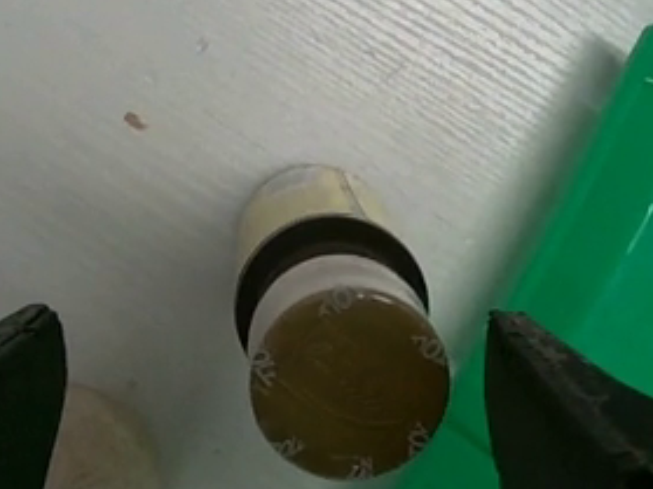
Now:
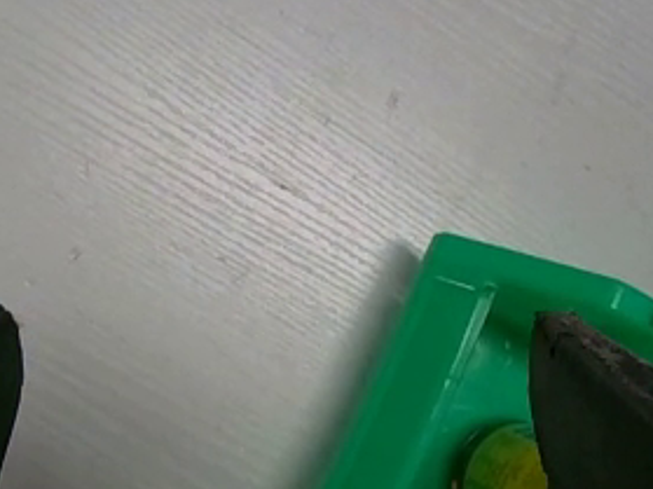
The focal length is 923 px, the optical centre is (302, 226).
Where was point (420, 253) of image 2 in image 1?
[620, 49]
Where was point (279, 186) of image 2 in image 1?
out of view
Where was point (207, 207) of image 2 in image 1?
out of view
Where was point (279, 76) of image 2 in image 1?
out of view
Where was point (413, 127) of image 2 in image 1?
out of view
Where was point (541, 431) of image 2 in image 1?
on the gripper
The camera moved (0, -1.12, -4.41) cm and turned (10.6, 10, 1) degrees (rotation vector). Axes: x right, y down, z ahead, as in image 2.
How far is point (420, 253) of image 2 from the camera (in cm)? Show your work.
Same point in image 1: (620, 49)
Lens distortion: small
Without the rotation = (620, 49) rotated by (-10.6, -10, -1) degrees = (443, 222)
Disparity in y = 222 - 253 = -31 px
Pixels from centre = 222 - 226 = -4 px
Depth = (focal length * move down - pixels from centre * move ahead) / disparity = (923 * (-1.12) - (-4) * (-4.41)) / (-31) = (-1033.76 - 17.64) / (-31) = -1051.4 / (-31) = 33.9 cm
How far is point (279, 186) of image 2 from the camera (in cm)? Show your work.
Same point in image 1: out of view, so can't triangulate
Estimated depth: about 32.1 cm
